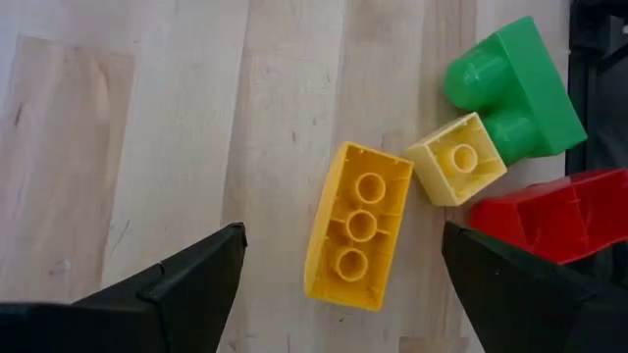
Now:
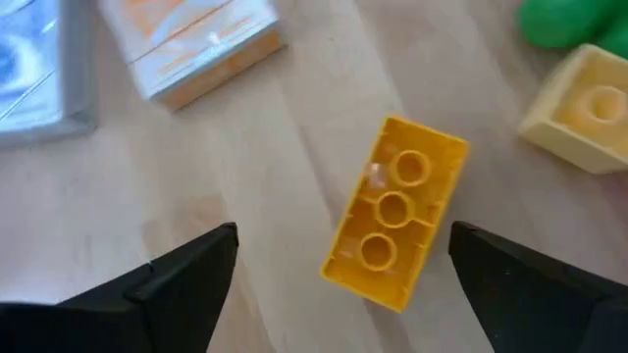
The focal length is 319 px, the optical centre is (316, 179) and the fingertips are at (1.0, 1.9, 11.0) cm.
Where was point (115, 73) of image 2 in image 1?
out of view
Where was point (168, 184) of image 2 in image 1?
[82, 17]
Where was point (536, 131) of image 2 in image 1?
[417, 156]
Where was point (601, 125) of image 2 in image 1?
[456, 171]
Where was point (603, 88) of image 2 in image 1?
[468, 147]
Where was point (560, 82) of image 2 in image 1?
[446, 130]
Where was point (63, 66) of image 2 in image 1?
out of view
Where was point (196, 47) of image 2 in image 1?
out of view
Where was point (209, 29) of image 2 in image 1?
out of view
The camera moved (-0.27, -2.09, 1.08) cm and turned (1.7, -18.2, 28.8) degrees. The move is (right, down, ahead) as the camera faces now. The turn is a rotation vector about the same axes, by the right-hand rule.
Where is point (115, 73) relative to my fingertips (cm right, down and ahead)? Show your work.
In image 1: out of view, so can't triangulate
Depth ≈ 15.5 cm
Right of the camera ≈ -9.9 cm
Down from the camera ≈ -5.3 cm
From the fingertips = (right, down, depth) - fingertips = (-9.9, -5.3, 15.5) - (1.0, 1.9, 11.0) = (-10.9, -7.2, 4.5) cm
If I closed now, would that point be between the fingertips? no
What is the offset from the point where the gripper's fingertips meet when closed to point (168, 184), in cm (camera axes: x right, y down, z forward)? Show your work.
In image 1: (82, 17)
Lens distortion: small
With the camera's turn undone = (82, 17) rotated by (-1.7, 18.2, -28.8) degrees = (175, 141)
Shift in y = 141 - 184 = -43 px
Pixels from centre = 141 - 179 = -38 px
Depth = (focal length · move down - pixels from centre · move ahead) / shift = (319 · (-2.09) - (-38) · 1.08) / (-43) = (-666.71 - (-41.04)) / (-43) = -625.67 / (-43) = 14.6 cm
Right of the camera = (x - centre x) · depth / focal length = (168 - 316) · 14.6 / 319 = -6.8 cm
Down from the camera = (y - centre y) · depth / focal length = (184 - 179) · 14.6 / 319 = 0.2 cm
From the fingertips = (right, down, depth) - fingertips = (-6.8, 0.2, 14.6) - (1.0, 1.9, 11.0) = (-7.8, -1.7, 3.6) cm
If I closed now, would that point be between the fingertips? no
